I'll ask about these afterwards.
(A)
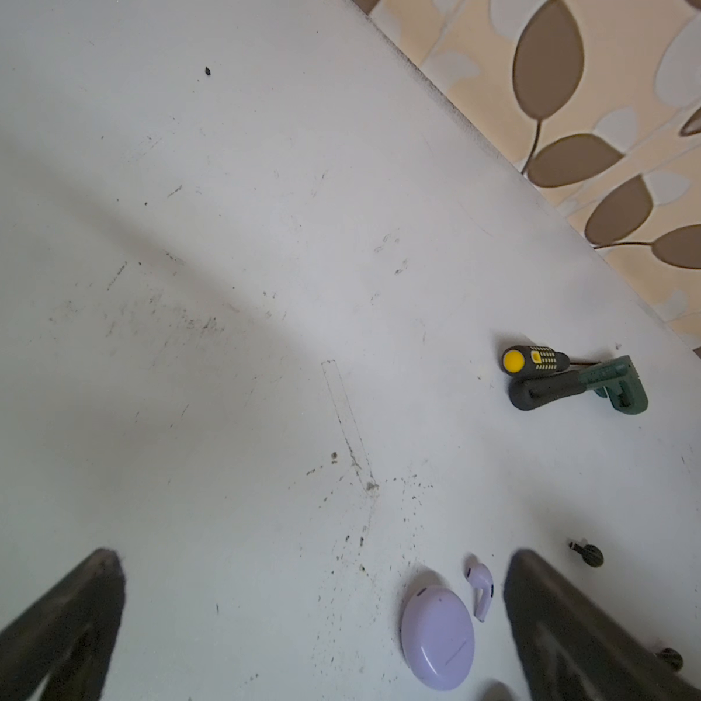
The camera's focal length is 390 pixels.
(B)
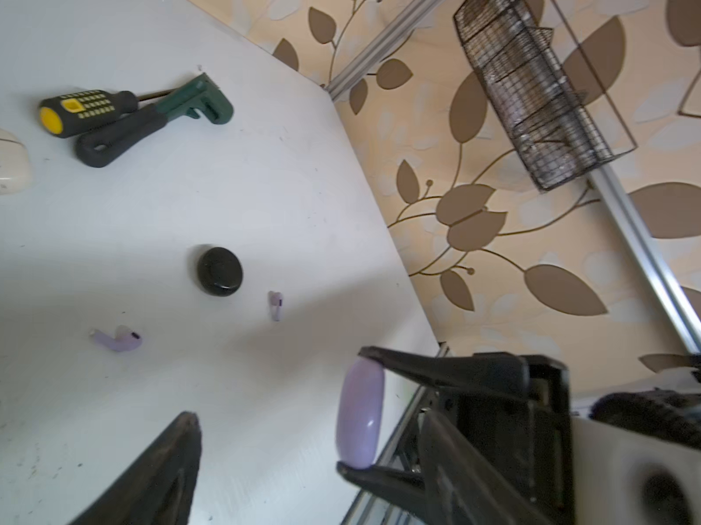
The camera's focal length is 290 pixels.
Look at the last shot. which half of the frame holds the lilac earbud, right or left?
left
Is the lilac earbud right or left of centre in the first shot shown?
right
